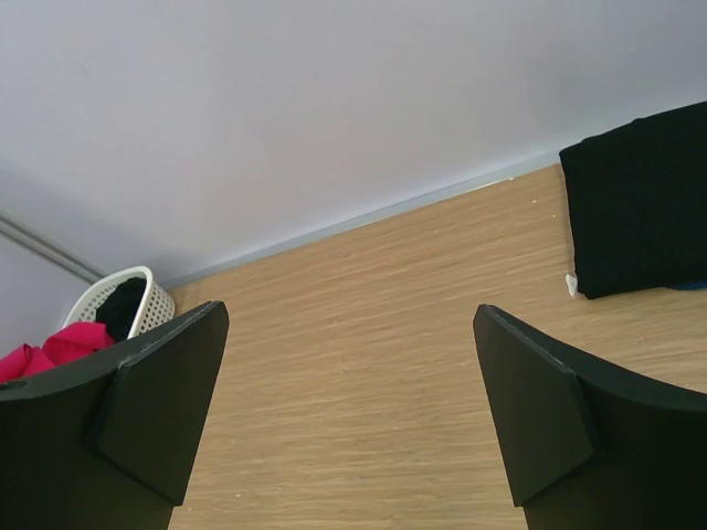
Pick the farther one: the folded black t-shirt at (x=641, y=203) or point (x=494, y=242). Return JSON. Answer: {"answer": "point (x=494, y=242)"}
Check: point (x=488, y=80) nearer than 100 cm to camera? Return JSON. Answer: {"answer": true}
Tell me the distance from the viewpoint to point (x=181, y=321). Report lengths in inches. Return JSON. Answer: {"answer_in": 4.9}
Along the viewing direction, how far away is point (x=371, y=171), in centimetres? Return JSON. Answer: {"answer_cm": 64.9}
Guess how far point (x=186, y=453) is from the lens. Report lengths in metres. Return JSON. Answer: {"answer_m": 0.118}
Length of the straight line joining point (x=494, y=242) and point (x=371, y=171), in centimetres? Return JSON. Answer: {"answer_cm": 21.1}
